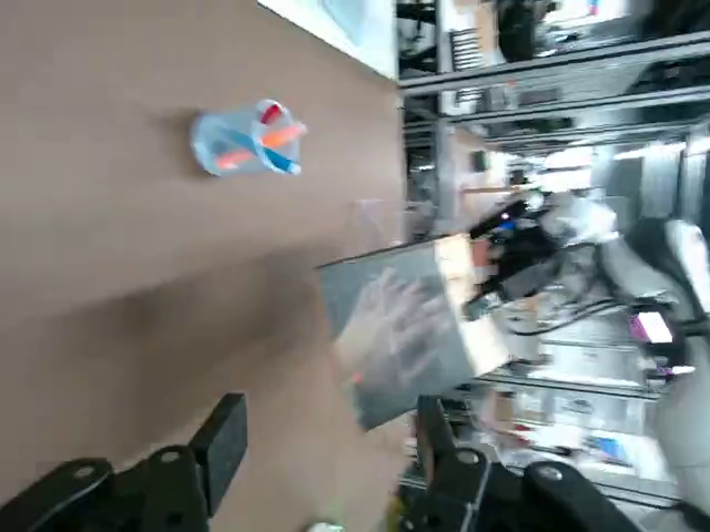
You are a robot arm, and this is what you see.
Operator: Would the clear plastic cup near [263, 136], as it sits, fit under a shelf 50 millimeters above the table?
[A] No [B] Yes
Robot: A
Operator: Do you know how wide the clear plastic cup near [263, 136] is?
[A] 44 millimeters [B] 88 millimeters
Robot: B
